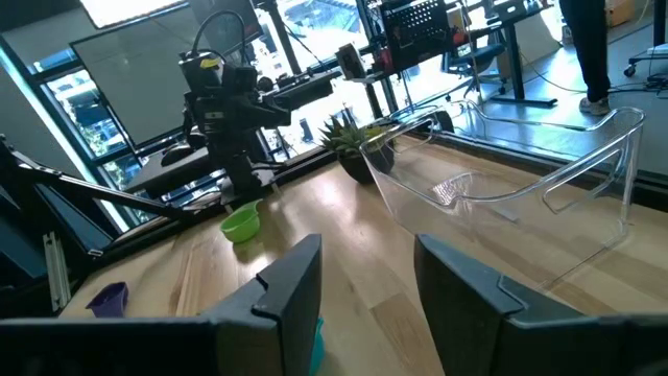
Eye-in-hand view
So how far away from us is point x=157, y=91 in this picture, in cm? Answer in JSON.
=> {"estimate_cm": 279.0}
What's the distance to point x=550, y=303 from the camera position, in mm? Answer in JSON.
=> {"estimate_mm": 63}
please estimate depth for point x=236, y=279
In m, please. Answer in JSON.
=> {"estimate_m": 0.466}
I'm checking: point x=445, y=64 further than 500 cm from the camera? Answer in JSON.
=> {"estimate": false}
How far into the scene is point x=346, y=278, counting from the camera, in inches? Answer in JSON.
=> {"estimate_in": 15.2}
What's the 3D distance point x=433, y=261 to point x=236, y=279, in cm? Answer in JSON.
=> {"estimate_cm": 42.6}
